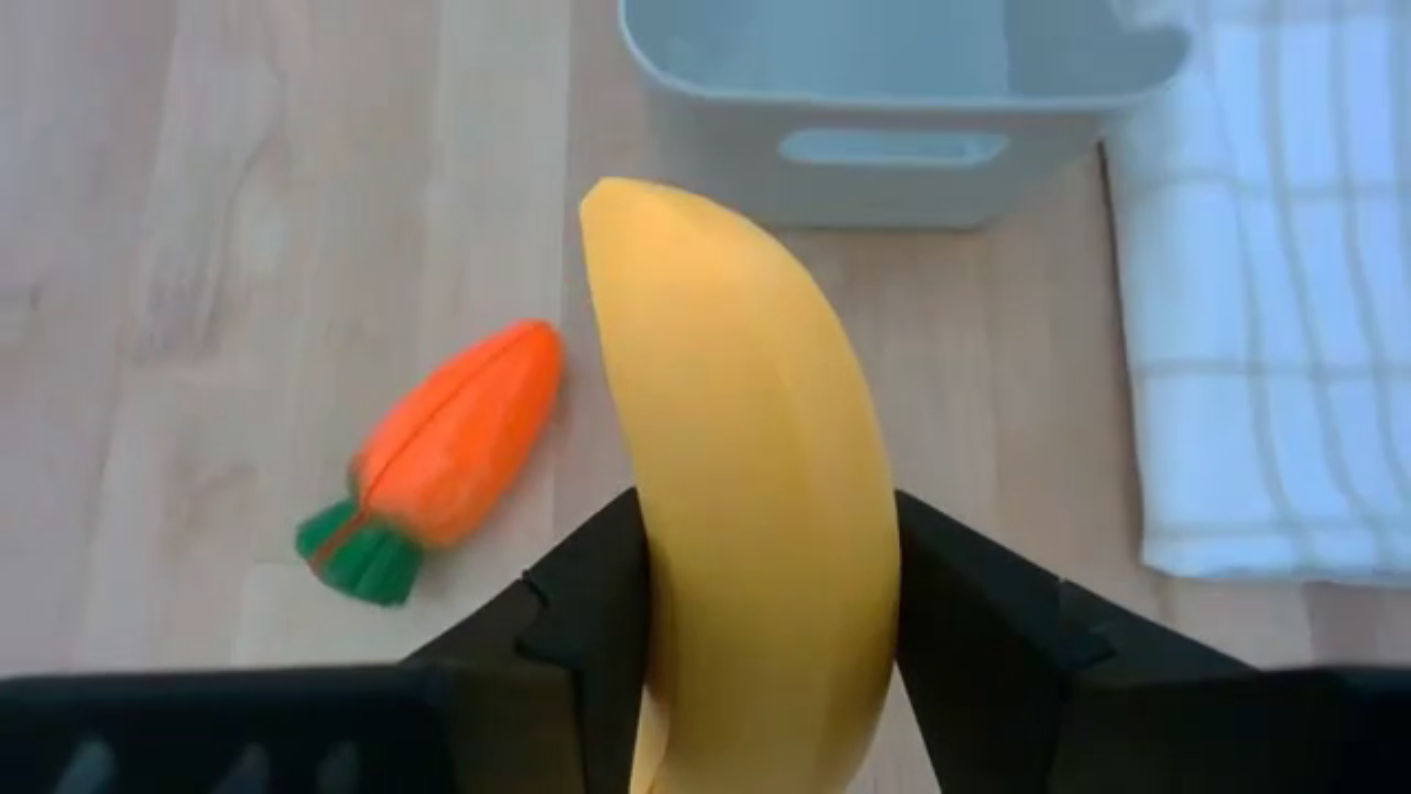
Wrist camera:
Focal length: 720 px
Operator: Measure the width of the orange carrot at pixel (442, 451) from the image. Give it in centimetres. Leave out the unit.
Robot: 3.9
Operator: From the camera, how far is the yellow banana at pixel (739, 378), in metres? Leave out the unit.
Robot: 0.081
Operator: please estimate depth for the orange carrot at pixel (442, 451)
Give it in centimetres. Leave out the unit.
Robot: 19.2
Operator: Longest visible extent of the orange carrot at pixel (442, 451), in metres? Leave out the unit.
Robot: 0.093
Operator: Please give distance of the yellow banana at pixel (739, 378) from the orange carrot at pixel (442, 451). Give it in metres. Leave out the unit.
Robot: 0.135
